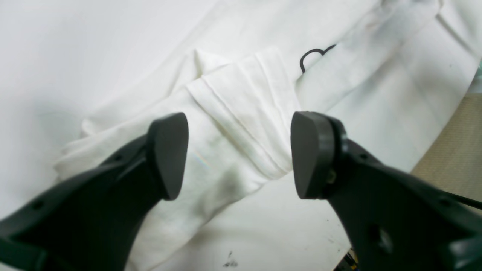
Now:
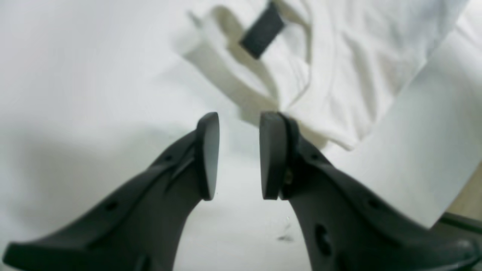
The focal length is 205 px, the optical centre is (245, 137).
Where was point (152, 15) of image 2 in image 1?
[45, 81]
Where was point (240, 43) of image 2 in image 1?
moved
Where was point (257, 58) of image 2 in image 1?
moved
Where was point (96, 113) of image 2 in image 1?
[21, 194]
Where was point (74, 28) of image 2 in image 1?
out of view
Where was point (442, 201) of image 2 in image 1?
hidden
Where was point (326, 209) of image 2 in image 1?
on the gripper
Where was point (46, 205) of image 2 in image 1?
out of view
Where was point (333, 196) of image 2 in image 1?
on the gripper
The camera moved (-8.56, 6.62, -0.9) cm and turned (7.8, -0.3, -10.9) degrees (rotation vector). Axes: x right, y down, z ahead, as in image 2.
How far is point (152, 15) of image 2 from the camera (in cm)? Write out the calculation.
Same point in image 1: (45, 81)
Lens distortion: small
Corrected for the turn = (45, 81) rotated by (-7.8, 0.3, 10.9) degrees = (66, 75)
Parallax in x = 66 - 152 = -86 px
Pixels from centre = 66 - 245 = -179 px
Depth = (focal length * move right - pixels from centre * move ahead) / parallax = (205 * (-8.56) - (-179) * (-0.9)) / (-86) = (-1754.8 - 161.1) / (-86) = -1915.9 / (-86) = 22.3 cm
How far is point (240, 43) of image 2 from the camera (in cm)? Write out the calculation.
Same point in image 1: it moved, so can't triangulate
Estimated depth ~ 20.5 cm
